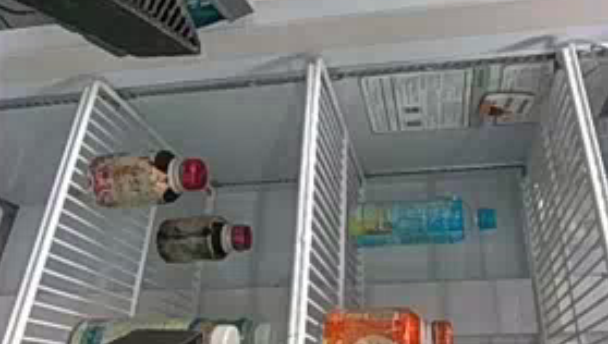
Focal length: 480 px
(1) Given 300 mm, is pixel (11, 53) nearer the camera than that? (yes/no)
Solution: No
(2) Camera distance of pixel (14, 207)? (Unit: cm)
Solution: Pixel (14, 207) sits about 104.2 cm away.
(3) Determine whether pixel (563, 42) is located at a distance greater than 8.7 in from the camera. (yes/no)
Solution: Yes
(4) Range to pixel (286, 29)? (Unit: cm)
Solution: Estimated at 53.7 cm.
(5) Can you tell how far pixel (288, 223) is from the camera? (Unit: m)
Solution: About 0.853 m from the camera.
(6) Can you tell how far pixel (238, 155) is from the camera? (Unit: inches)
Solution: 31.3 in or so.
